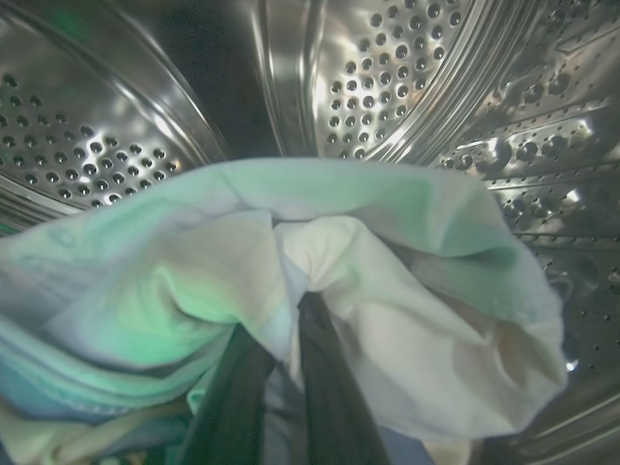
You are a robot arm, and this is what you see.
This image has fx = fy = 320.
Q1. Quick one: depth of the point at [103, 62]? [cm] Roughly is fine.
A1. 20 centimetres

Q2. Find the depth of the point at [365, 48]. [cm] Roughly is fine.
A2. 24 centimetres

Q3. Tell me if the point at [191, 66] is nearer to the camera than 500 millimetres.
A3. yep

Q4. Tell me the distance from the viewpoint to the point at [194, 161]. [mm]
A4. 256 millimetres

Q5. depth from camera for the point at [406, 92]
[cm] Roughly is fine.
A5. 26 centimetres

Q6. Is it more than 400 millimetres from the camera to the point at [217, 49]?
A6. nope

